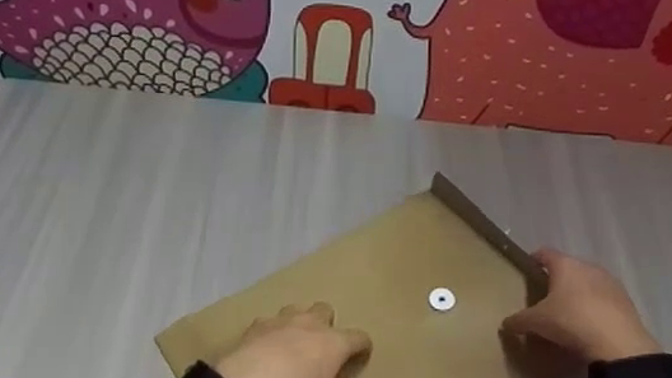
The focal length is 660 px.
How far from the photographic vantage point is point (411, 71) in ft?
2.651

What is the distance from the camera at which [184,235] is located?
0.707 m

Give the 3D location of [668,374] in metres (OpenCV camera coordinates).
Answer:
(0.248, 0.138, 0.498)

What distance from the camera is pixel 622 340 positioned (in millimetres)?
508

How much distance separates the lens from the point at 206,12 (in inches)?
30.41

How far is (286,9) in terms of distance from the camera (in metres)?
0.762

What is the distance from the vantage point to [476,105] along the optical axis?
0.832 meters

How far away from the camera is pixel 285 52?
2.625ft

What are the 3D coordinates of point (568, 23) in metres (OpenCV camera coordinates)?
(0.258, -0.184, 0.745)

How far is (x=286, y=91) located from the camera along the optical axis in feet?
2.769

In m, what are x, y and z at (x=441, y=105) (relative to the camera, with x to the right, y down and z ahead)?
(0.132, -0.104, 0.837)

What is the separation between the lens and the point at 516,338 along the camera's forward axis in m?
0.632
